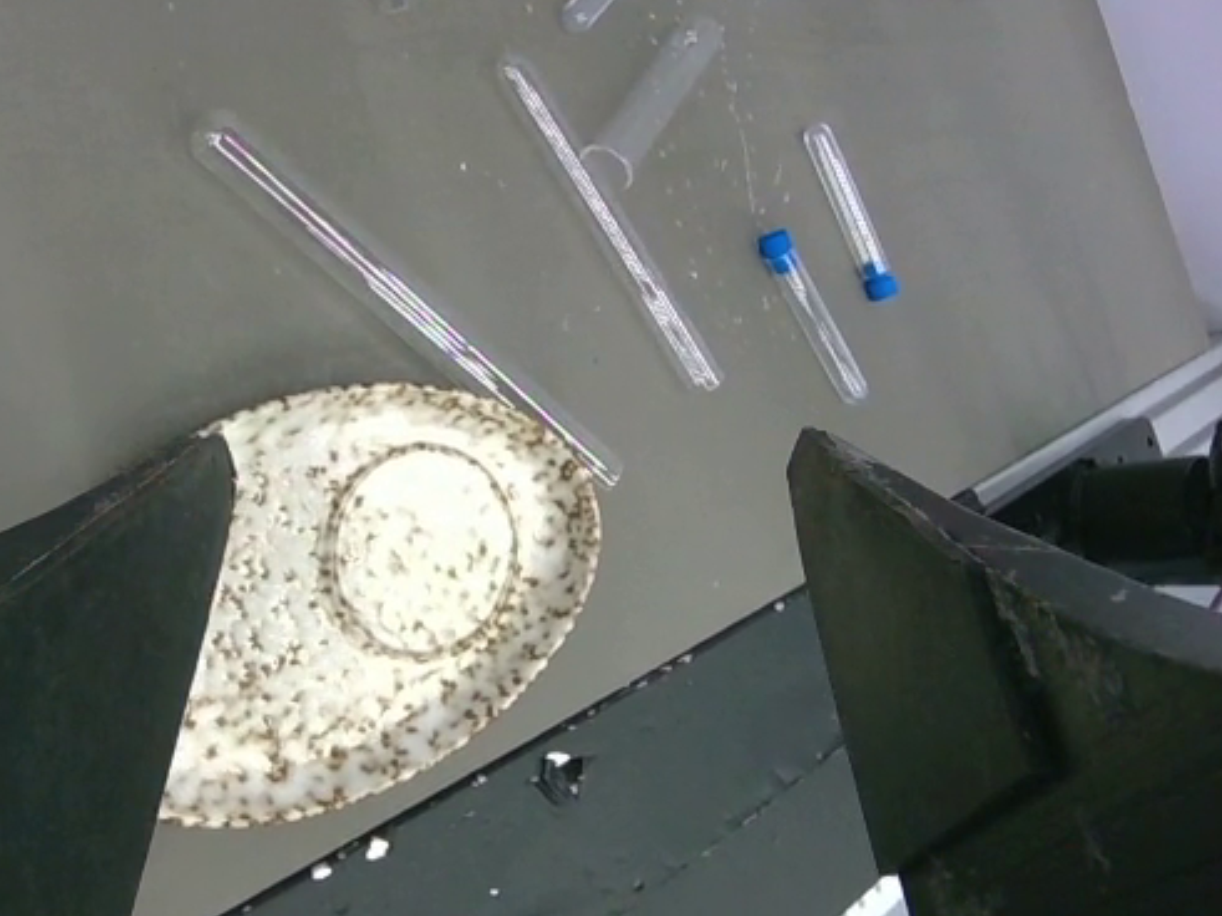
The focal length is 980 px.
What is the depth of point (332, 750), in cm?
27.4
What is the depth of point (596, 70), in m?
0.391
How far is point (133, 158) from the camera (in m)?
0.282
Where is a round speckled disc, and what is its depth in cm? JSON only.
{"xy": [414, 536], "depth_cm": 30.2}
